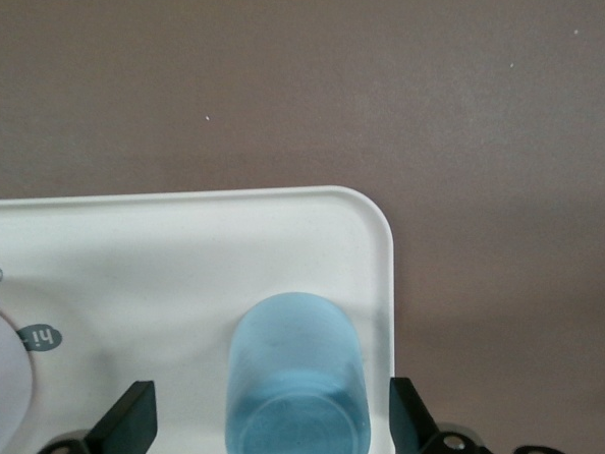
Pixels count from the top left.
estimated depth of the blue cup at (296, 397) - 5 inches
sensor-to-spot at pixel (142, 175) distance - 8 inches
measured depth of the spot at pixel (488, 197) - 9 inches
the spot at pixel (574, 191) distance from lens - 9 inches
